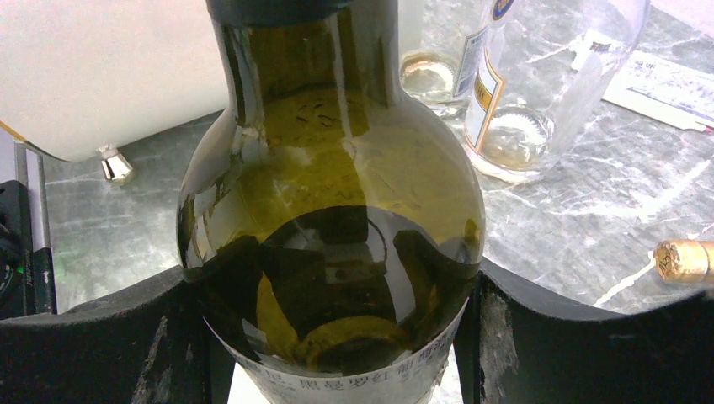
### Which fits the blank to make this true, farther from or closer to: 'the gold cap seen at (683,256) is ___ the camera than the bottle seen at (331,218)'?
Farther from.

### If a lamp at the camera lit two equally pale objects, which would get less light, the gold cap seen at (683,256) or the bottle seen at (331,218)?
The gold cap.

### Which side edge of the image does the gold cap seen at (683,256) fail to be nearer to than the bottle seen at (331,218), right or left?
Left.

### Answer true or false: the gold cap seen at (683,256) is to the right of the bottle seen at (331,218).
True.

